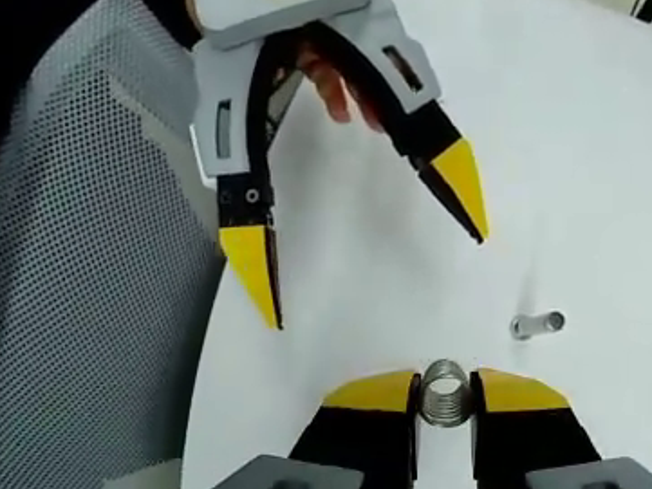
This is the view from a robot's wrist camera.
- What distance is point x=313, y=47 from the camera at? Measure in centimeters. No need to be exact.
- 19cm
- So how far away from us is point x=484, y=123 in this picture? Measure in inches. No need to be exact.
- 11in
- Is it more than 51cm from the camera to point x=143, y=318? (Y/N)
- N
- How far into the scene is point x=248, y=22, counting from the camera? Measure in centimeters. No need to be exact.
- 14cm
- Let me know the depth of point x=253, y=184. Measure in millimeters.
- 160mm
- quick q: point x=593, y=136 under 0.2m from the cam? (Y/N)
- N
